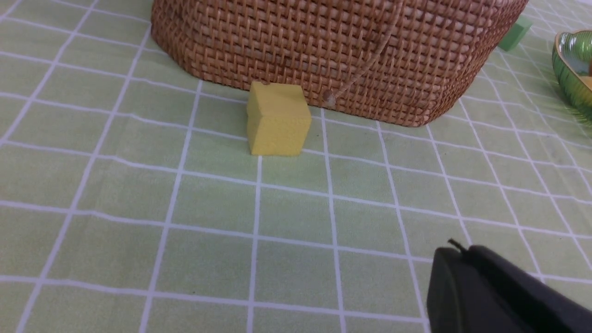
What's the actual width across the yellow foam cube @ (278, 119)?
About 0.043 m

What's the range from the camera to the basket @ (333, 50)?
About 0.289 m

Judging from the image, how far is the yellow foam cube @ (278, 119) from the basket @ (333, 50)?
About 0.072 m

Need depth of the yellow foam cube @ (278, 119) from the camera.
About 0.256 m

